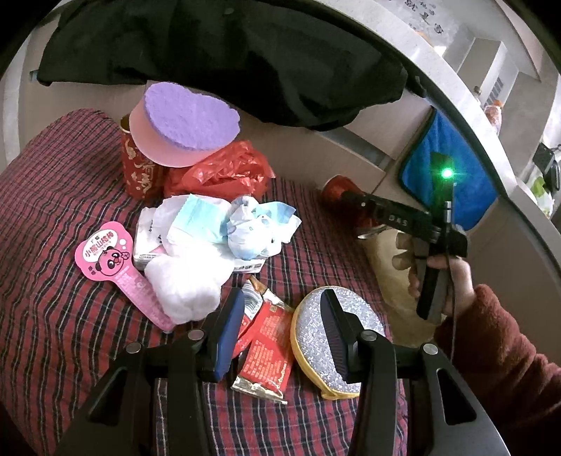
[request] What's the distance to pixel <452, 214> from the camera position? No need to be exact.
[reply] Maybe 7 in.
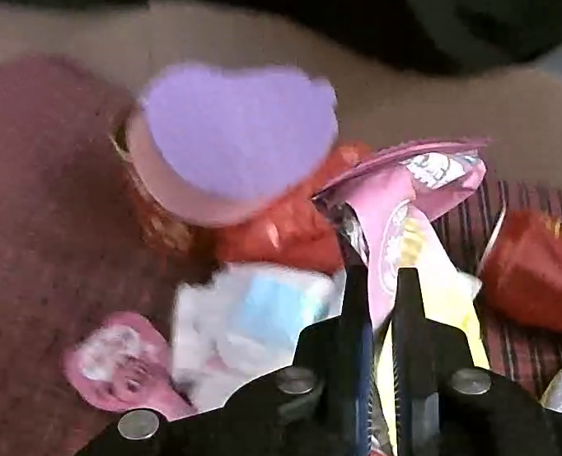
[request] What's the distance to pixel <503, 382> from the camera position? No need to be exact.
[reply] Maybe 3 in.
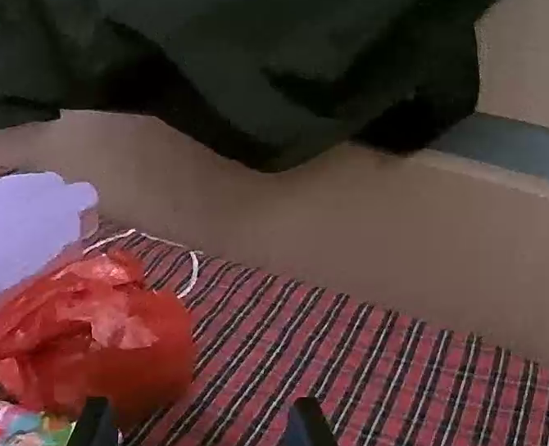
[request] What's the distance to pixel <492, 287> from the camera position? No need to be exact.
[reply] Maybe 9 in.
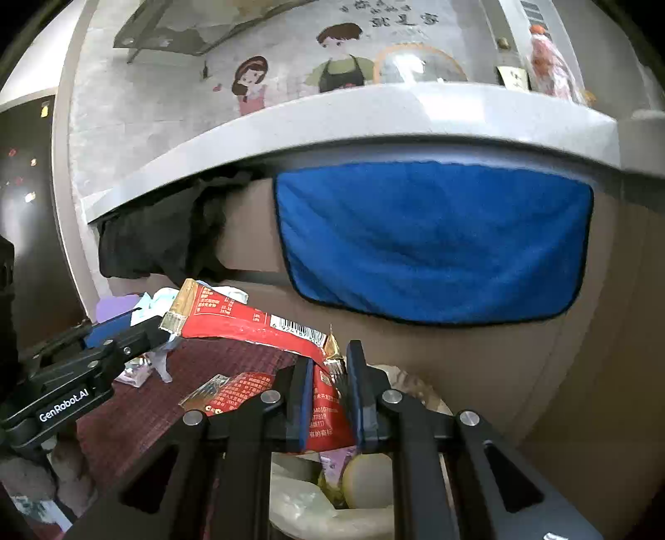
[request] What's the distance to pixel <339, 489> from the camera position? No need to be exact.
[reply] Maybe 9 in.
